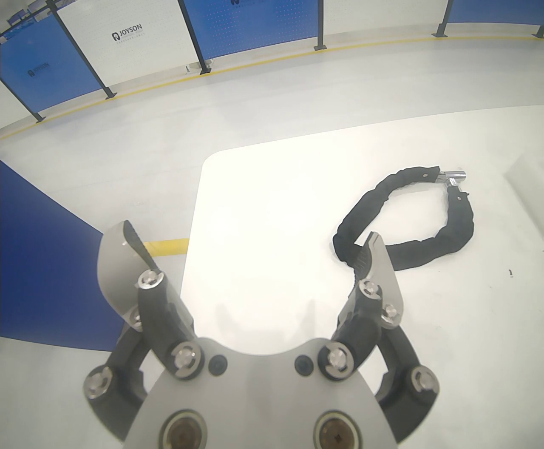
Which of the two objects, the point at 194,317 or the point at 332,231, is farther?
the point at 332,231

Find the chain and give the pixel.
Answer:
(426, 243)

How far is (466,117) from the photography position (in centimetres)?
43.9

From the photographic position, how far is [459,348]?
0.721ft

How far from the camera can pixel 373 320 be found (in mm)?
72

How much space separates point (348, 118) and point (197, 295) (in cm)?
174.3

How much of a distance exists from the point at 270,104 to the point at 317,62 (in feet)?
3.142

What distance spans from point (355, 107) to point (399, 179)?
1.637 meters

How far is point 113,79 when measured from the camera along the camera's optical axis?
2612 mm

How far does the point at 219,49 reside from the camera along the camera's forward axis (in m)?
2.397

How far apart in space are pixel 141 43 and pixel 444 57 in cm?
341.6

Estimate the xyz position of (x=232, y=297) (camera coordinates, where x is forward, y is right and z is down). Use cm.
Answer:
(30.4, -4.7, 10.9)

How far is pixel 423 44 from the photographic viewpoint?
6.968ft

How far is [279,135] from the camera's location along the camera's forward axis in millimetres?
1590

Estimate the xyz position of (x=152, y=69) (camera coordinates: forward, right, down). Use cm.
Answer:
(255.6, -146.8, -203.8)

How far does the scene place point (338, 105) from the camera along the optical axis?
168.6 centimetres

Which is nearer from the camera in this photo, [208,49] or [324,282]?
[324,282]

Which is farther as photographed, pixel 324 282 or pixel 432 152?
pixel 432 152
